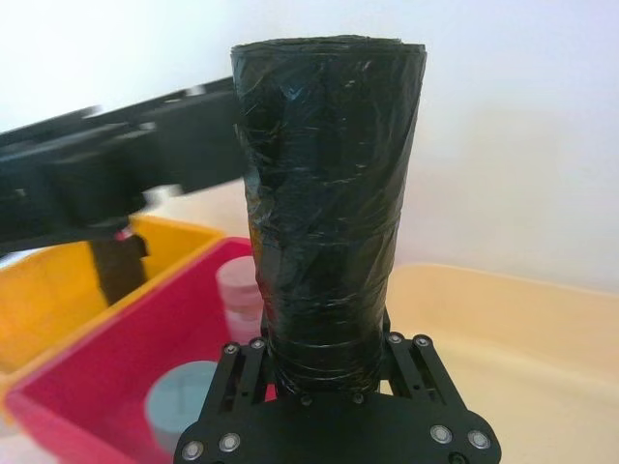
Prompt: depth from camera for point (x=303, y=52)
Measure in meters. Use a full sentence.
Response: The camera is separated from point (x=303, y=52) by 0.073m.

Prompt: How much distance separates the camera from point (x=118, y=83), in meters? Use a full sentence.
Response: Point (x=118, y=83) sits 0.486m from the camera.

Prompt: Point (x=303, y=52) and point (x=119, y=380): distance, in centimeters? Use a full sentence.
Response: Taking depth into account, point (x=303, y=52) and point (x=119, y=380) are 32.1cm apart.

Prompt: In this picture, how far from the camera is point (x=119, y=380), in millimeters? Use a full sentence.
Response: Point (x=119, y=380) sits 307mm from the camera.

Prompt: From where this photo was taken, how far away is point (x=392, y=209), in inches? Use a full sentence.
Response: The camera sees point (x=392, y=209) at a depth of 3.9in.

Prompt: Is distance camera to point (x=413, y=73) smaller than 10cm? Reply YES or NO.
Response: YES

